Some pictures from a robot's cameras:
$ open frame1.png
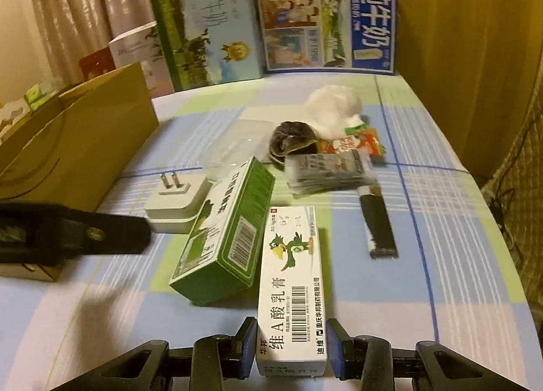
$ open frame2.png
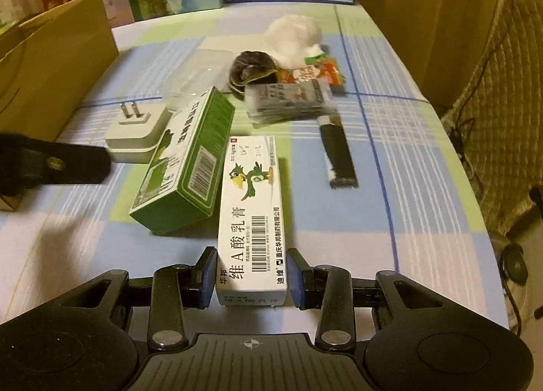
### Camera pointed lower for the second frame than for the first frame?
yes

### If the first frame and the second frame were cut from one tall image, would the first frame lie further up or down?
up

